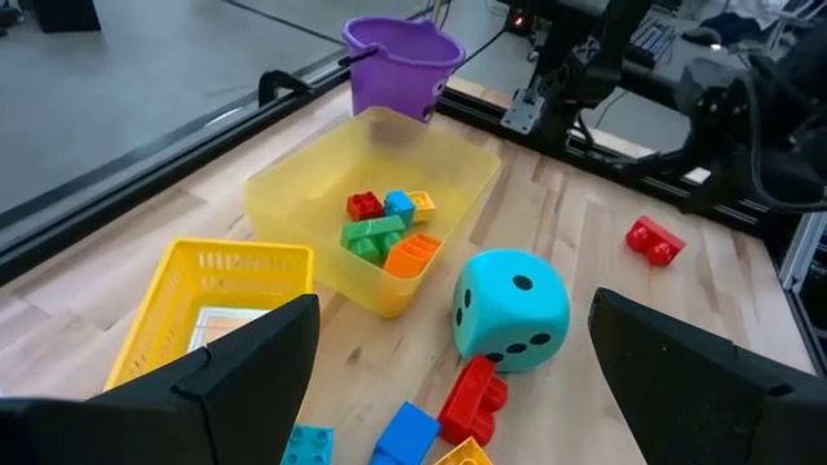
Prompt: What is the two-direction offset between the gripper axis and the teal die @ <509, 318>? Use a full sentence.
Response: The alignment correction needed for the teal die @ <509, 318> in the end effector's frame is 60 mm right and 114 mm down.

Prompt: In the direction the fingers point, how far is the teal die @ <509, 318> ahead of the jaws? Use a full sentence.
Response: The gripper's remaining advance to be level with the teal die @ <509, 318> is 185 mm.

